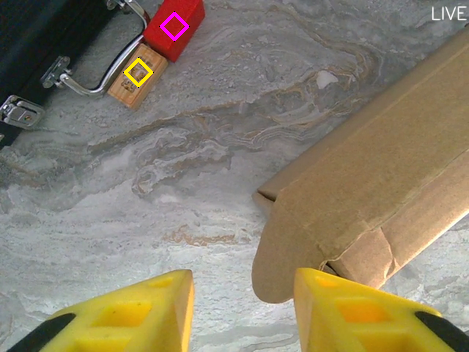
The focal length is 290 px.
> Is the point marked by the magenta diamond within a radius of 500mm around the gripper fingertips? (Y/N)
Y.
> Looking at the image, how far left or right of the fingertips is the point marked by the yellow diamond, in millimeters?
Left 101mm.
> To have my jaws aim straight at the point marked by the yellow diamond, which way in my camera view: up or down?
Up.
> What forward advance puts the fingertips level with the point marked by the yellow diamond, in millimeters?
Approx. 225mm.
